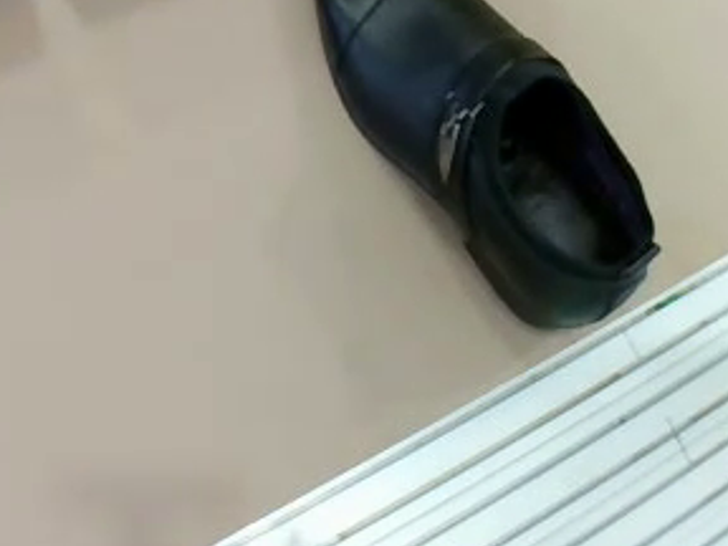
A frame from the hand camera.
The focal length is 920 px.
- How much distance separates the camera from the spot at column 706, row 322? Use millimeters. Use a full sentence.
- Along the camera's viewing axis, the spot at column 706, row 322 is 690 millimeters out.
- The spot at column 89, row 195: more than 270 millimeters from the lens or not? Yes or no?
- yes
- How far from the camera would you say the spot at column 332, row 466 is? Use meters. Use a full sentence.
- The spot at column 332, row 466 has a depth from the camera of 0.476 meters.
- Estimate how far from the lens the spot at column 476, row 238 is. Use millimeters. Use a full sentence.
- Along the camera's viewing axis, the spot at column 476, row 238 is 473 millimeters out.
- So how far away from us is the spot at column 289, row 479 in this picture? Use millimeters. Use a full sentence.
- In camera coordinates, the spot at column 289, row 479 has a depth of 471 millimeters.
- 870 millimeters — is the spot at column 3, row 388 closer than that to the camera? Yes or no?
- yes
